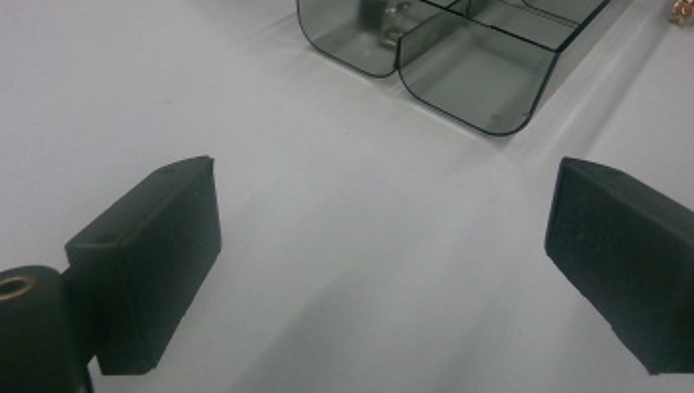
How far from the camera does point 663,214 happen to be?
69 millimetres

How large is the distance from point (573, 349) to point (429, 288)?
4.3 centimetres

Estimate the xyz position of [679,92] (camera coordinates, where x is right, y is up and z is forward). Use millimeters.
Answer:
(160, 50, 198)

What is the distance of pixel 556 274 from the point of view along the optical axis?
13.2 centimetres

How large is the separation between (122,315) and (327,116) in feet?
0.423

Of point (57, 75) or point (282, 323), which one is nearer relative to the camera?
point (282, 323)

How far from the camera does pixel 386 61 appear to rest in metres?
0.188

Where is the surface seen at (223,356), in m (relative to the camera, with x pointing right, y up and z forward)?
(-0.033, -0.043, 0.114)

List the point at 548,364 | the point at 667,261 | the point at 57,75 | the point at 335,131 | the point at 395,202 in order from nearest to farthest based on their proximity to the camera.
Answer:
the point at 667,261 < the point at 548,364 < the point at 395,202 < the point at 335,131 < the point at 57,75

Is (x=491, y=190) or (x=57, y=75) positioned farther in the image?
(x=57, y=75)

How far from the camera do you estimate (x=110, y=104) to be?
0.598 feet

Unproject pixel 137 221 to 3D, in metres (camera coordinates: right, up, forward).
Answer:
(-0.034, -0.004, 0.070)

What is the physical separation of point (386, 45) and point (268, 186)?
0.081 m

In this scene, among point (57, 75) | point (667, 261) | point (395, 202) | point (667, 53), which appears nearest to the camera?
point (667, 261)

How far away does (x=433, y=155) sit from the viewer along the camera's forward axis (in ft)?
0.548

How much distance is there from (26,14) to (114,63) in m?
0.076

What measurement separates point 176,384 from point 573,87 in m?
0.203

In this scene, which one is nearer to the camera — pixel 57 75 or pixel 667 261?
pixel 667 261

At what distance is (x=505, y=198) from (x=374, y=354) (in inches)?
2.97

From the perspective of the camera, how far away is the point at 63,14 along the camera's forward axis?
23.1 centimetres

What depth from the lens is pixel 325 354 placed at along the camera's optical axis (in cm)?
11.5

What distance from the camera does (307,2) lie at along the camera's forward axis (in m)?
0.194

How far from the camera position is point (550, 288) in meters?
0.129
